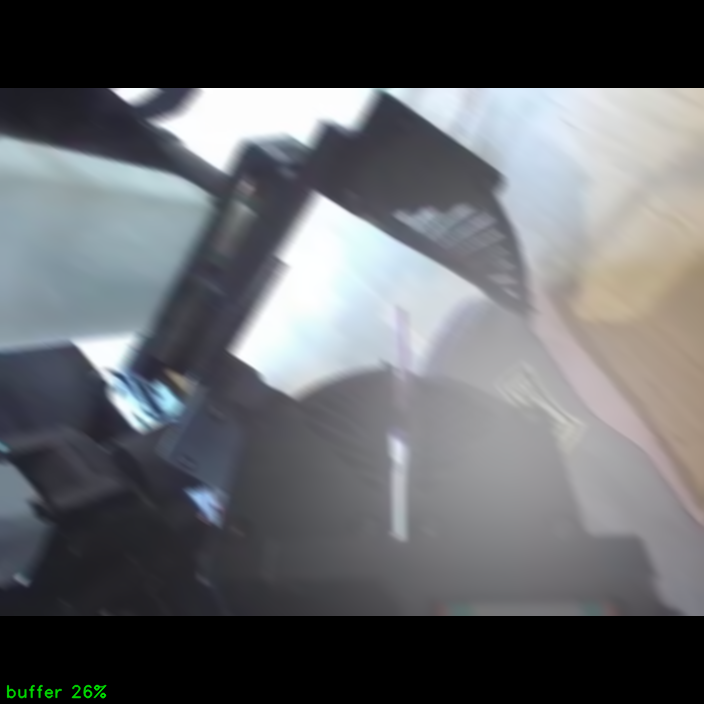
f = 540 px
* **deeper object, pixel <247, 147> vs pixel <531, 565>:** Pixel <247, 147>
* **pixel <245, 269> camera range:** 189 millimetres
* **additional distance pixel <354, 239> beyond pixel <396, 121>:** 165 millimetres
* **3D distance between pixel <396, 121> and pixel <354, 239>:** 166 millimetres
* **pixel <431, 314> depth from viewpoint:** 318 millimetres
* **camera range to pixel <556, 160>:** 259 millimetres
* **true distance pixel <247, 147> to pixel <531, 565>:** 153 millimetres
